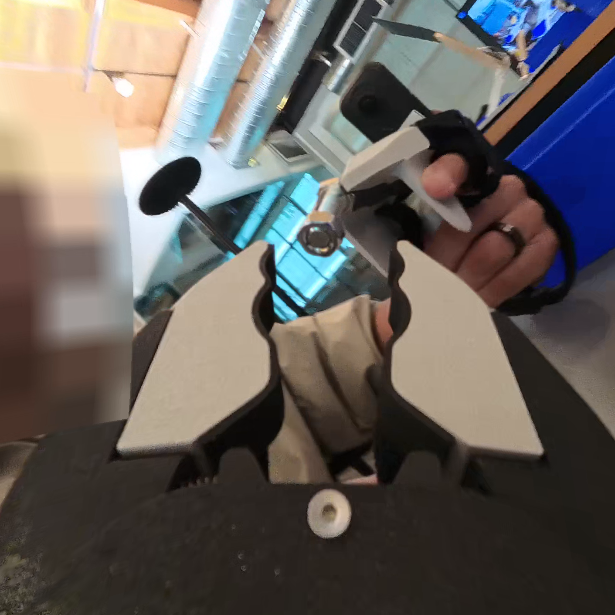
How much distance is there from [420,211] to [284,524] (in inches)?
7.95

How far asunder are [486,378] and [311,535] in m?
0.046

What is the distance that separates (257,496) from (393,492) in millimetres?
20

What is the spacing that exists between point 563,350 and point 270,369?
0.828 ft

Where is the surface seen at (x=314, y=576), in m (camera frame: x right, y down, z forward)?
(0.001, 0.033, 0.048)

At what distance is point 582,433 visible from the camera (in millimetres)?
63

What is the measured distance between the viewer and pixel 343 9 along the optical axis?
3781 millimetres

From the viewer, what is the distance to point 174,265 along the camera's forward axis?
426.8 centimetres

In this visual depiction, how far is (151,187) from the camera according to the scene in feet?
5.789

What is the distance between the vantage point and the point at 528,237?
0.197 metres

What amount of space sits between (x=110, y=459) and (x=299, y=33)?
382.2 cm

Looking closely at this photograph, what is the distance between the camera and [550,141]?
0.401 metres

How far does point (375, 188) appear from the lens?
19.8 cm

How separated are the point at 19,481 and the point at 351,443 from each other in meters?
0.490

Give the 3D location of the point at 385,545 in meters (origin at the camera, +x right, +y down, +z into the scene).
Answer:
(0.011, 0.031, 0.049)

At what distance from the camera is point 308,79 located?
446.1 cm

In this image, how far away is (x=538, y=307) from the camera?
21.0 cm

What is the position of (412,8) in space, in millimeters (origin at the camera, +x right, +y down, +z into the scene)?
(1351, -3838, 3996)
